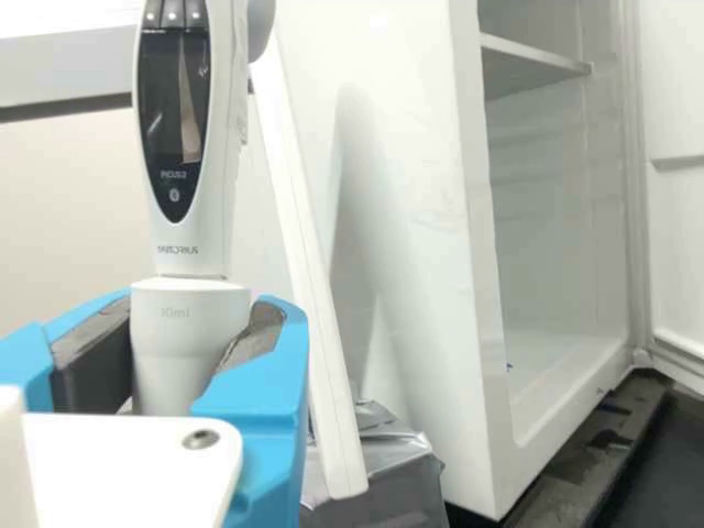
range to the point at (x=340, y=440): 24.8 centimetres
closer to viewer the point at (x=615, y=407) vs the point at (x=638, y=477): the point at (x=638, y=477)
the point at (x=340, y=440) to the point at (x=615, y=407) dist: 36.2 centimetres
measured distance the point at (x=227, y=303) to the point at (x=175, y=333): 1.3 centimetres
